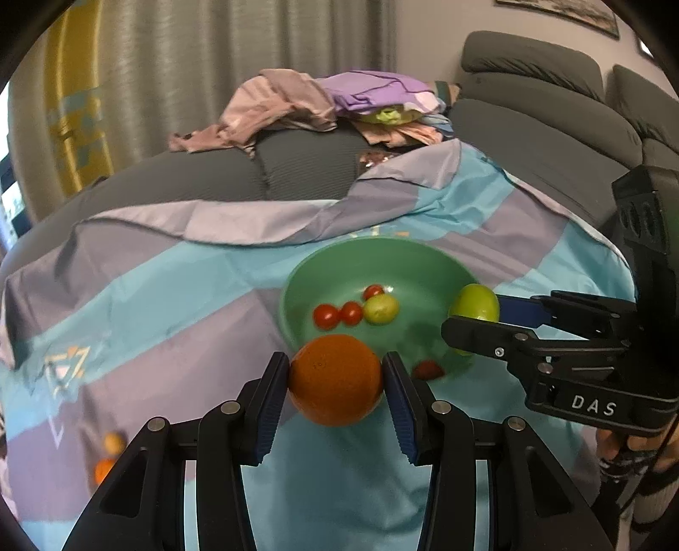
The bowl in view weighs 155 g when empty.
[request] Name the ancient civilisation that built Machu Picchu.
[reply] Machu Picchu was built by the Inca.
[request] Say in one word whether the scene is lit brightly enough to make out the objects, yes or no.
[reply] Yes
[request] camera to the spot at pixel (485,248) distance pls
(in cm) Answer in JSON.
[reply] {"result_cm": 44.7}
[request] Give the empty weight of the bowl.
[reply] 155 g
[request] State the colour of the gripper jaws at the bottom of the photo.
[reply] The gripper jaws are black.
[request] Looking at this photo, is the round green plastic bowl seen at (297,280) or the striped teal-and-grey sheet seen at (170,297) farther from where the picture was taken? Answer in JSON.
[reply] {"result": "striped teal-and-grey sheet"}
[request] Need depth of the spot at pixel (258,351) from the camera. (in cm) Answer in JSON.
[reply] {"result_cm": 26.0}
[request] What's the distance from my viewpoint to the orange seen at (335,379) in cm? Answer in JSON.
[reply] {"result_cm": 10.3}
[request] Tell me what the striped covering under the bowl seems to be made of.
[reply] It seems to be made of fabric.
